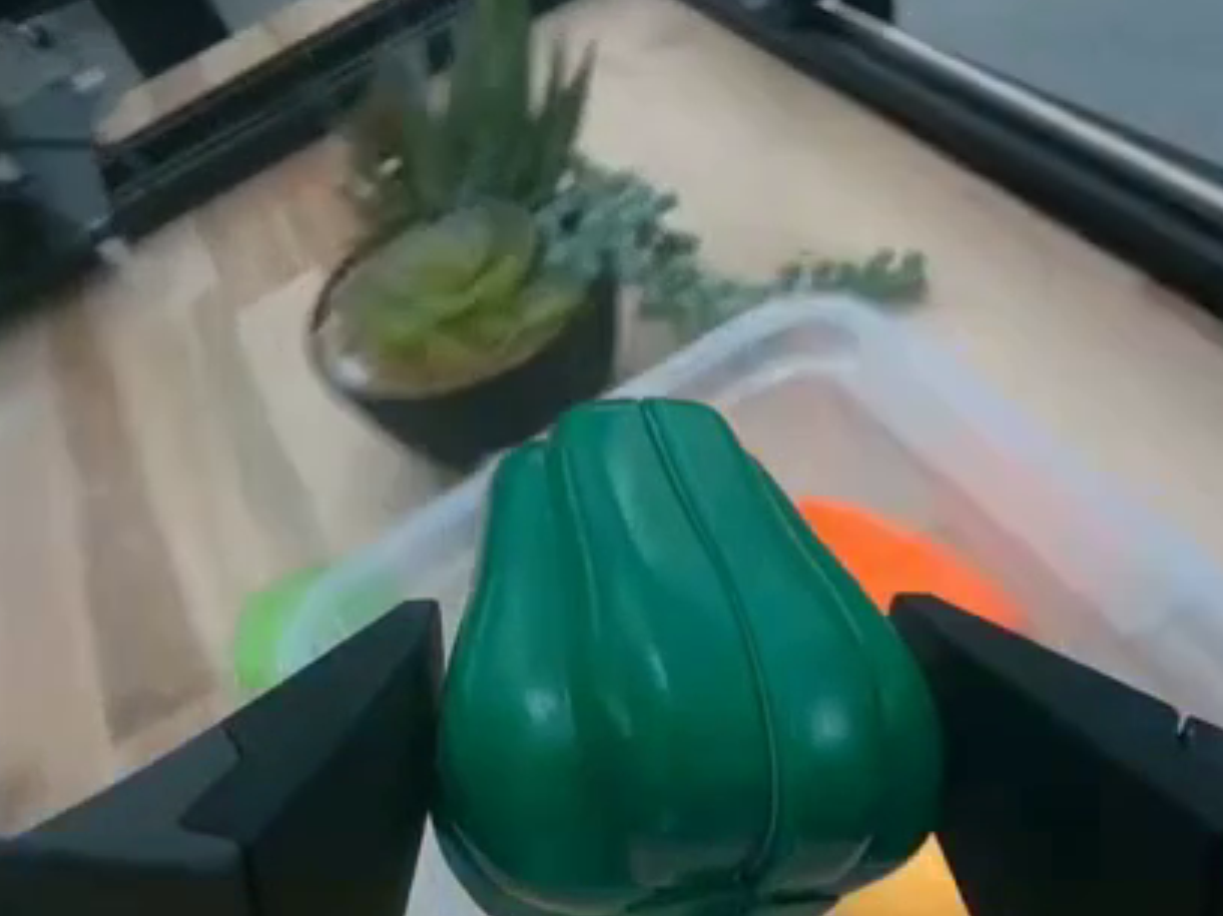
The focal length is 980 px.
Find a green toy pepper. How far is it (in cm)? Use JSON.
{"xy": [686, 731], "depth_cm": 7.8}
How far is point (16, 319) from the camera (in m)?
0.49
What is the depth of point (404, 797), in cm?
8.9
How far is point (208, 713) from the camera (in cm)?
30.8
